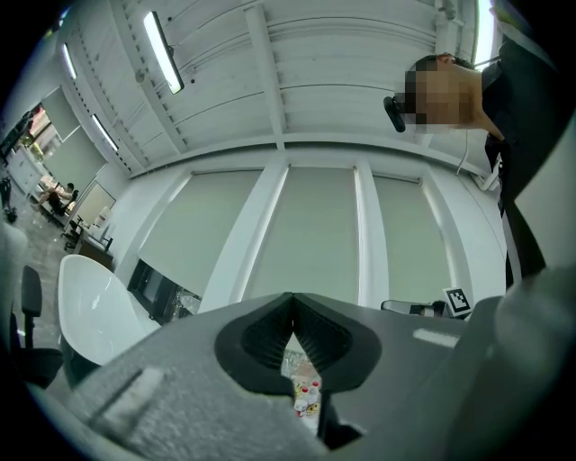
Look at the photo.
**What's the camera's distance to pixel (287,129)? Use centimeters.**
145.6 cm

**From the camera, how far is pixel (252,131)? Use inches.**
60.4 in

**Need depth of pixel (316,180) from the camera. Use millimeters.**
1356 mm

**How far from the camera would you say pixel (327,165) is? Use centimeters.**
144.7 cm

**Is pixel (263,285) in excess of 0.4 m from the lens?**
yes

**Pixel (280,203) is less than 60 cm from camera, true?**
no

